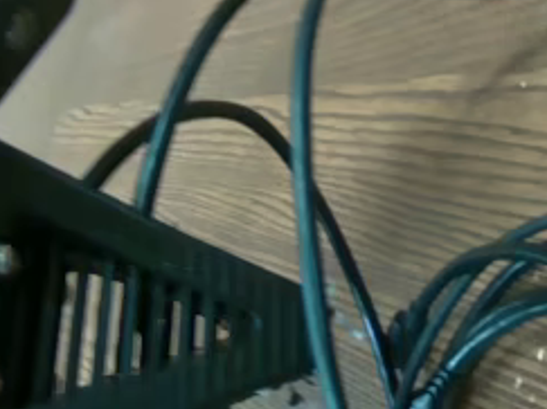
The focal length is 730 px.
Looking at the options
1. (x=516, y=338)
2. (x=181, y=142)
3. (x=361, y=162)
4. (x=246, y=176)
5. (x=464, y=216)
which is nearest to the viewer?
(x=516, y=338)

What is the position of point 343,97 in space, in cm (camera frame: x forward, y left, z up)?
(32.2, -3.1, 4.7)

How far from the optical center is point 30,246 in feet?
0.480

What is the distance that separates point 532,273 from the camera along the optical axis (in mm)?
201

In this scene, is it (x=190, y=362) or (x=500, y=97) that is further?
(x=500, y=97)

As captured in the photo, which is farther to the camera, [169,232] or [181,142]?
[181,142]

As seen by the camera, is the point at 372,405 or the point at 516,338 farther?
the point at 372,405

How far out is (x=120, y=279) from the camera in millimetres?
151

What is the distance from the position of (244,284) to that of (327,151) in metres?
0.179

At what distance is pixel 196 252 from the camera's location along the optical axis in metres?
0.148

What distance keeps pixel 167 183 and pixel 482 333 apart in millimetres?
311

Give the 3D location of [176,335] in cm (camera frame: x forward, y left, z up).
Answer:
(15.0, 1.9, -2.6)

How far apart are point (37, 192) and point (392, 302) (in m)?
0.144

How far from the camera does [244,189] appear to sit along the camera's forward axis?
381 mm

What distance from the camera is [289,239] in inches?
12.90

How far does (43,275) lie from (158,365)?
0.092 feet

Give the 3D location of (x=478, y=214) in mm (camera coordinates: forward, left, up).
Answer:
(229, -66, -3)

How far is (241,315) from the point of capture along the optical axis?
148mm

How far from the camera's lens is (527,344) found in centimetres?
19.6

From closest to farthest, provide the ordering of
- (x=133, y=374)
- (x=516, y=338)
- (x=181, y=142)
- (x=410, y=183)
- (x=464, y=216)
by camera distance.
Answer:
(x=133, y=374)
(x=516, y=338)
(x=464, y=216)
(x=410, y=183)
(x=181, y=142)

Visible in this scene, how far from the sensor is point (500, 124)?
0.231 metres

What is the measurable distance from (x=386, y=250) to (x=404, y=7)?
0.105 metres

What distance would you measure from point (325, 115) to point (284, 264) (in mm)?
69
